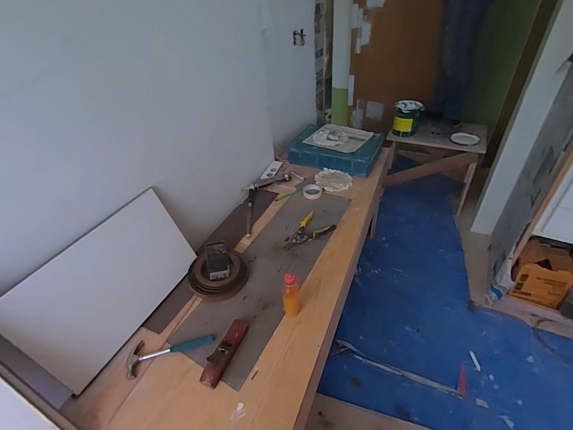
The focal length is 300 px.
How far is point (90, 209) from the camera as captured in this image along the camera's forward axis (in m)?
0.940

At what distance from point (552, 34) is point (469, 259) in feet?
4.341

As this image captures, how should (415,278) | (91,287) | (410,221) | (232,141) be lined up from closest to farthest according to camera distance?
(91,287), (232,141), (415,278), (410,221)

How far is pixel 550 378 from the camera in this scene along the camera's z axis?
1369 millimetres

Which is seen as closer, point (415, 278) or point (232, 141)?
point (232, 141)

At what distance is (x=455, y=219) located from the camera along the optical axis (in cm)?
219.9

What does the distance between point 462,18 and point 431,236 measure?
1.327 meters

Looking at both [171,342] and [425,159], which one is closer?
[171,342]

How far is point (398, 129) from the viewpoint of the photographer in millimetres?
2090

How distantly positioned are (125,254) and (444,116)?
2.161 metres

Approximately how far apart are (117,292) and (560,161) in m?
1.667

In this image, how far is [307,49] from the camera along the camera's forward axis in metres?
1.803

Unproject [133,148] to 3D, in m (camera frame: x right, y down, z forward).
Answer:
(-0.542, -0.236, 1.022)

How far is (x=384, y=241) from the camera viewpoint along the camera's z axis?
2033mm

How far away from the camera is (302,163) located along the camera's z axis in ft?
5.417

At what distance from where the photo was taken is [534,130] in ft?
5.190

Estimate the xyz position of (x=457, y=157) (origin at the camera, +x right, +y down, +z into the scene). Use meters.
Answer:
(1.254, -0.423, 2.198)

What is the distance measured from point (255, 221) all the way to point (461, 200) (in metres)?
1.648

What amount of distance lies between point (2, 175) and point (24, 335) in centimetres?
41.9

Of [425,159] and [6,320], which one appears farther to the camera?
[425,159]

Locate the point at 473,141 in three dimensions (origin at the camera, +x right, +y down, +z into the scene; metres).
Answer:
(1.261, -0.500, 2.023)

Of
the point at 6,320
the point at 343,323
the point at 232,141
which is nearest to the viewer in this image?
the point at 6,320

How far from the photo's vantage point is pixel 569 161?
1.106 m
